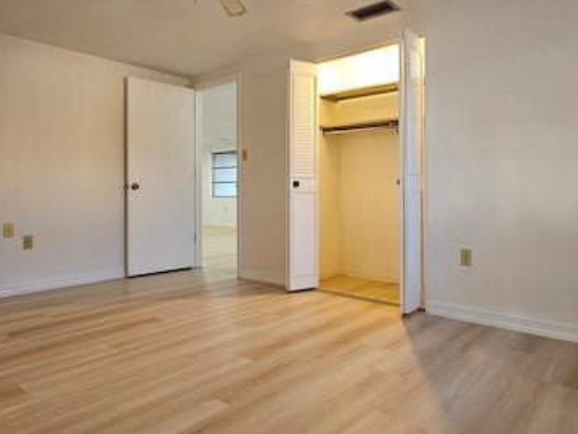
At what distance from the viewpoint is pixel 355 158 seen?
410cm

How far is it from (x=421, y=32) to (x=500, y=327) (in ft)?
7.11

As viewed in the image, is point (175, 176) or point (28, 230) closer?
point (28, 230)

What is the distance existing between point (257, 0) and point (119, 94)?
218cm

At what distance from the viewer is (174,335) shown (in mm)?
2601

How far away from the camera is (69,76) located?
155 inches

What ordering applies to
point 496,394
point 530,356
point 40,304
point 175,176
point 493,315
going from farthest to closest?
point 175,176, point 40,304, point 493,315, point 530,356, point 496,394

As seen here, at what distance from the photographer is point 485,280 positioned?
2.69 meters

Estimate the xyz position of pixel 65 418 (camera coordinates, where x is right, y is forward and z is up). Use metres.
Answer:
(-0.87, 1.68, -0.78)

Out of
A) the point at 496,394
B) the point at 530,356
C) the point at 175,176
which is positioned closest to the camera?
the point at 496,394

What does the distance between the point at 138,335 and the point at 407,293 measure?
1.81 m

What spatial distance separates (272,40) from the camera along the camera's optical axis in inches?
142

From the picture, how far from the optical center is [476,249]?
272 cm

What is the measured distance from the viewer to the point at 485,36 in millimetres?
2605

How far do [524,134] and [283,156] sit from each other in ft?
6.99

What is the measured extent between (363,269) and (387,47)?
7.09ft

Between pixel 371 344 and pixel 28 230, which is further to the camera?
pixel 28 230

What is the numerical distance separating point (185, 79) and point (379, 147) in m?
2.55

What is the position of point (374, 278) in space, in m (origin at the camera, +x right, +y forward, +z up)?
(0.89, 4.05, -0.61)

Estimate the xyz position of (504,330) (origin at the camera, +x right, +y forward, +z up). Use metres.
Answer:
(1.41, 2.58, -0.73)

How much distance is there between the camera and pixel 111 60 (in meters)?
4.19

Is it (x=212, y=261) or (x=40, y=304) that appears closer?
(x=40, y=304)

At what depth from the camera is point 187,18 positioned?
3.11 m
